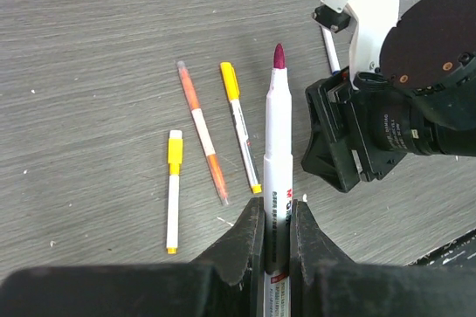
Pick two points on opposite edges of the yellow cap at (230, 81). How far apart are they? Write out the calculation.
Physical size: about 4.0 cm
Edge pixels: (225, 62), (235, 98)
Size in the image = sqrt((235 - 225)^2 + (98 - 62)^2) = 37 px
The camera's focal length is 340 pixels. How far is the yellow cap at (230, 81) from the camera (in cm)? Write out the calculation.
Distance = focal length * physical size / size in the image = 340 * 4.0 / 37 = 36.8 cm
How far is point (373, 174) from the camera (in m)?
0.290
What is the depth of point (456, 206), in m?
0.445
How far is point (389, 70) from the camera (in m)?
0.182
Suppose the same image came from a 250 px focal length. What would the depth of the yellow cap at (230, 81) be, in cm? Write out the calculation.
Distance = focal length * physical size / size in the image = 250 * 4.0 / 37 = 27.0 cm
